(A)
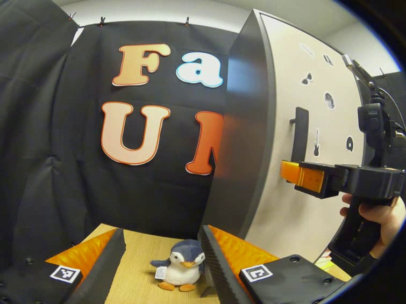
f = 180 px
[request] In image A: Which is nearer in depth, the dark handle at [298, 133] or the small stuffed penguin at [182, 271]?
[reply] The dark handle.
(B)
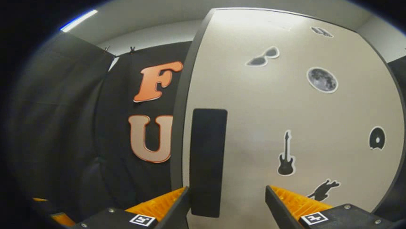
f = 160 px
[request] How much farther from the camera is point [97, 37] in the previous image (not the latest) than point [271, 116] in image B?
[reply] 0.533m.
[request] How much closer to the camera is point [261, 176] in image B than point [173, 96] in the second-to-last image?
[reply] 0.630m.
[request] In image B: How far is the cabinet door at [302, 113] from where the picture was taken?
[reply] Approx. 0.142m.
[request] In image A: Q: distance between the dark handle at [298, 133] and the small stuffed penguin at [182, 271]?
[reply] Approx. 0.491m.
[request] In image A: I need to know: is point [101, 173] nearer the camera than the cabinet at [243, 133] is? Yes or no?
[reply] No.
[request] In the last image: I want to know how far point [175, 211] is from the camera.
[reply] Approx. 0.090m.
